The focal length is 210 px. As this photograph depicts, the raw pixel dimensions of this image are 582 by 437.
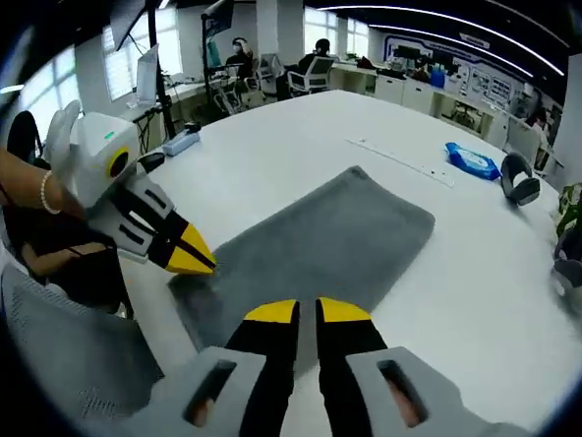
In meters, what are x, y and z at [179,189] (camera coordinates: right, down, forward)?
(-0.229, -0.056, 0.379)

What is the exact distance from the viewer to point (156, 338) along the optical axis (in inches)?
7.06

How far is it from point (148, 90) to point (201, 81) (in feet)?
5.929

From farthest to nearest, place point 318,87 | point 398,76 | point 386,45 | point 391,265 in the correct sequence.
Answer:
point 386,45, point 318,87, point 398,76, point 391,265

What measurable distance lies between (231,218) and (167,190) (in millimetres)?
189

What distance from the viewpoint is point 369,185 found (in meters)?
0.332

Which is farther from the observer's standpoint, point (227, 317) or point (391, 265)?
point (391, 265)

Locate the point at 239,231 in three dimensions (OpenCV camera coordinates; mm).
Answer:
(-75, 20, 295)

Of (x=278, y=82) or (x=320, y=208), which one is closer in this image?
(x=320, y=208)

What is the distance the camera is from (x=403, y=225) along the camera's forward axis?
0.282 m

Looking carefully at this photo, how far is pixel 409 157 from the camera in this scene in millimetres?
433

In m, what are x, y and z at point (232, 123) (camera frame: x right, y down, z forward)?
(-0.202, -0.318, 0.633)

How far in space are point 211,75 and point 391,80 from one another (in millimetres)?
2242

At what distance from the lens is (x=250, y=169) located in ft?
1.349

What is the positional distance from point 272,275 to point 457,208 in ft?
1.163

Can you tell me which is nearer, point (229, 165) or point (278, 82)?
point (229, 165)

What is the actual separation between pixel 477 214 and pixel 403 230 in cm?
20.2

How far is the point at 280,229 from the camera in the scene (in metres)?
0.292

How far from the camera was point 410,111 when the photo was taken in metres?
0.748

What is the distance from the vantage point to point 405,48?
338.9 centimetres

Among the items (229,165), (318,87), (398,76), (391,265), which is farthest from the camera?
(318,87)

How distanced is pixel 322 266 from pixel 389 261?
0.290ft

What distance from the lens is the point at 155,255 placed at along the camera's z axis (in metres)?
0.158
